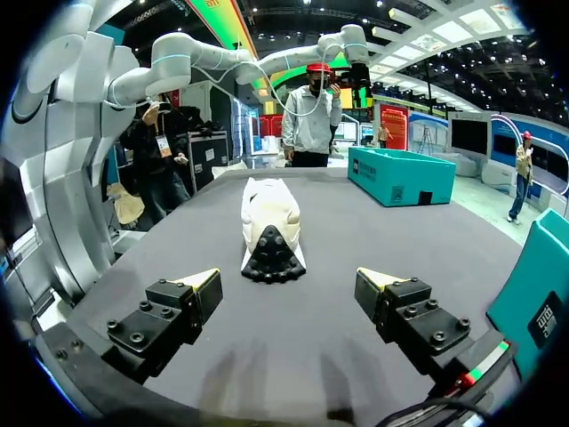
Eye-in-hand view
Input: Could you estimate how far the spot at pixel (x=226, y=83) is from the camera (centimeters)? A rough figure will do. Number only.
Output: 489
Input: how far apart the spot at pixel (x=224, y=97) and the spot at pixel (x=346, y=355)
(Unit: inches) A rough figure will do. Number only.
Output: 248
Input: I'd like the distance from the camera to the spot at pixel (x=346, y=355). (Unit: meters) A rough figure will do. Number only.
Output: 0.13
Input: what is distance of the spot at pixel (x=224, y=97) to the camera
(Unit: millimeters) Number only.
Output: 4960
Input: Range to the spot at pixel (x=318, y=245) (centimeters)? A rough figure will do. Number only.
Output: 33
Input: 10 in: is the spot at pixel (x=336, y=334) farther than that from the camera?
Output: nope
